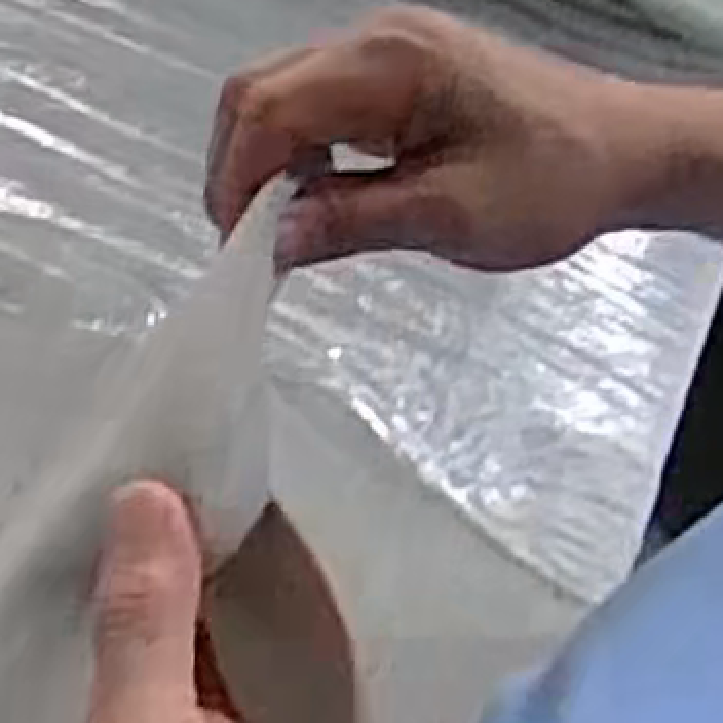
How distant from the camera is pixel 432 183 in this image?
0.46 m

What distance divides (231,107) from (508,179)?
0.09 m

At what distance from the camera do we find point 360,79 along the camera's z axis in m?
0.46

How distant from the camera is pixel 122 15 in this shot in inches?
35.84

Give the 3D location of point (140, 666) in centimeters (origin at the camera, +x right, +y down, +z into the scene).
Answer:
(-5.0, 6.9, 36.6)

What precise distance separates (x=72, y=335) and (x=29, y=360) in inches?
0.97

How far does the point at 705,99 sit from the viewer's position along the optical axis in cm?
49.2

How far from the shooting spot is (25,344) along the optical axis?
0.79 metres

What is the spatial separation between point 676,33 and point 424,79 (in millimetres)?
506

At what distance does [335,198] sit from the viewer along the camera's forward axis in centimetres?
46.5

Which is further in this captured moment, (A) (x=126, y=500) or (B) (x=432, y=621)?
(B) (x=432, y=621)

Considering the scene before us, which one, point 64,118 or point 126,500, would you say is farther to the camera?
point 64,118

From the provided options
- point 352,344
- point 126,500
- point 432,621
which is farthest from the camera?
point 352,344

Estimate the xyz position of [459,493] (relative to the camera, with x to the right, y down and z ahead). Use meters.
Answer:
(0.046, 0.062, 0.768)

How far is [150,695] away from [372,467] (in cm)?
41.1

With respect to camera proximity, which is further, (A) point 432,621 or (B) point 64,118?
(B) point 64,118

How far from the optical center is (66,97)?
2.883 feet

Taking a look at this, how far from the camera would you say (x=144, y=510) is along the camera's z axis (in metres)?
0.39

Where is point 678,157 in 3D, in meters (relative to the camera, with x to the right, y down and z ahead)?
(0.096, -0.062, 0.487)

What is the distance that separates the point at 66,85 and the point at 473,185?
0.47 meters

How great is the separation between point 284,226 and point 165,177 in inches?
16.04

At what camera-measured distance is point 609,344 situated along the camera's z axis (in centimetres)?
83.0

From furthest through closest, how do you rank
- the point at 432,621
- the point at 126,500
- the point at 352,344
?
the point at 352,344
the point at 432,621
the point at 126,500
